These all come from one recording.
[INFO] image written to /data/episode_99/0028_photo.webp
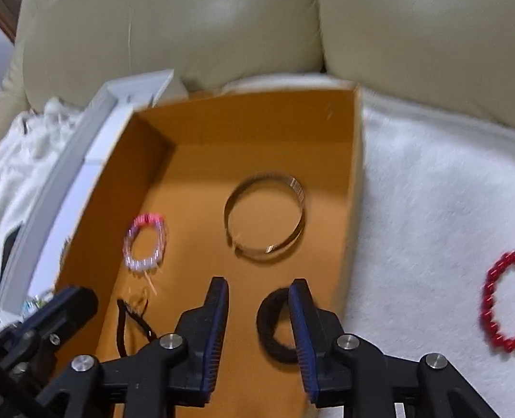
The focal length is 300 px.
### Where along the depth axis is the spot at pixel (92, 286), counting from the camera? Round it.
Maybe 9 inches.

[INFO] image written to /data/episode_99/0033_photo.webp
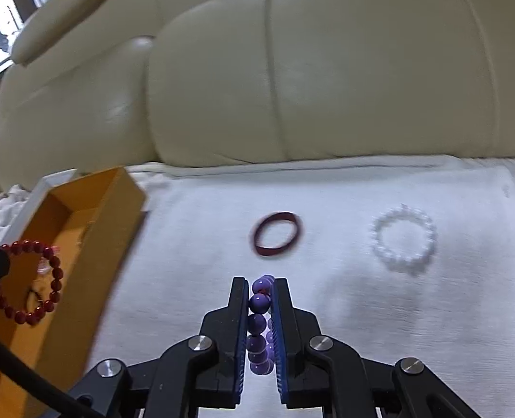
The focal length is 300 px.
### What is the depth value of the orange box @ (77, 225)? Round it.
Depth: 16 inches.

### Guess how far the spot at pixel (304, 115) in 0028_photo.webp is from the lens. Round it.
The camera is 8 inches from the spot at pixel (304, 115) in 0028_photo.webp.

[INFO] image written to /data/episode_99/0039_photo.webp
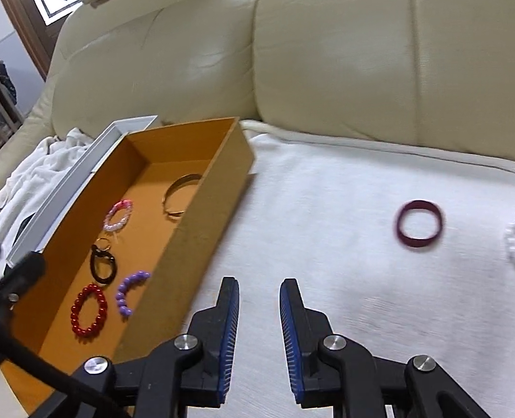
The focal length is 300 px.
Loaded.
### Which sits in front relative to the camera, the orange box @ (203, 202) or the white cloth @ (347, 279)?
The white cloth is closer to the camera.

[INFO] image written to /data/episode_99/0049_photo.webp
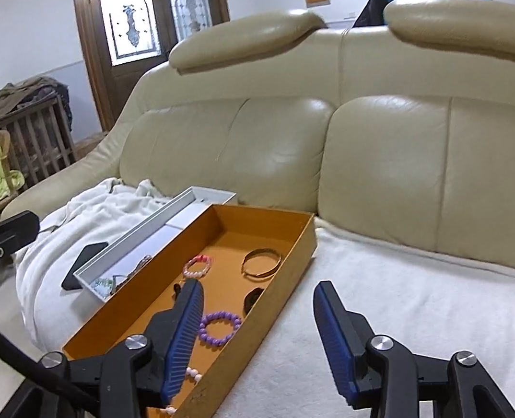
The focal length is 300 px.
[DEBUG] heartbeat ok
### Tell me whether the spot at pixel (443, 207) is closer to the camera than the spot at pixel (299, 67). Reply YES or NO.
YES

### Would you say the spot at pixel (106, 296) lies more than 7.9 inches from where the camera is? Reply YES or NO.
YES

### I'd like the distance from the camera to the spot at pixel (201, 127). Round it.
I'd estimate 30 inches.

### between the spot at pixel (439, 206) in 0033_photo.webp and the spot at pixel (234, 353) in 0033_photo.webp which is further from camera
Farther: the spot at pixel (439, 206) in 0033_photo.webp

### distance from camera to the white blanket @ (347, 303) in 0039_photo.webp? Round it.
About 8 inches.

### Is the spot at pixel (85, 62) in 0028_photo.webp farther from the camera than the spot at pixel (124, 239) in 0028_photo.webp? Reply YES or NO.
YES

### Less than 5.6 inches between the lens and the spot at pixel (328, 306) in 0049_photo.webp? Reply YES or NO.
YES

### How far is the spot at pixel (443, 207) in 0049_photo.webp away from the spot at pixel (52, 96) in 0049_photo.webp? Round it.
That's roughly 87 inches.

